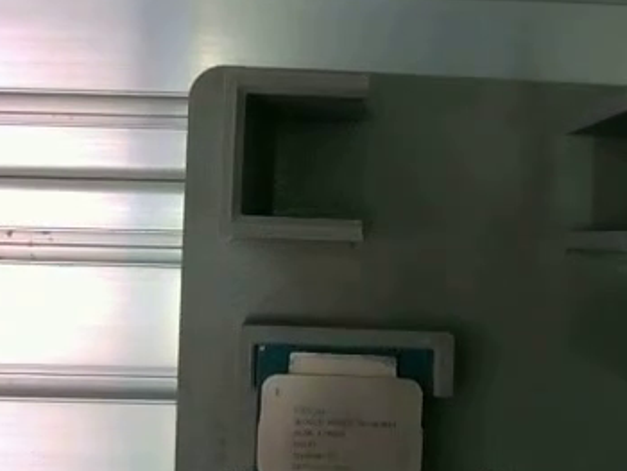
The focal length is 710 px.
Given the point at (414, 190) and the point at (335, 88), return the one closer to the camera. point at (335, 88)
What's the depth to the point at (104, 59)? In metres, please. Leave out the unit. 0.205
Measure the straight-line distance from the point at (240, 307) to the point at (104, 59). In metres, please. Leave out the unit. 0.081
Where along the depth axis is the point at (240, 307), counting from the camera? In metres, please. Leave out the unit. 0.200
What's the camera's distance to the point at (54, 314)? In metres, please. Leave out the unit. 0.206
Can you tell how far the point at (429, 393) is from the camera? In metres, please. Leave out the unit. 0.190
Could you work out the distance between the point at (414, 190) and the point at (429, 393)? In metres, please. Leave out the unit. 0.056
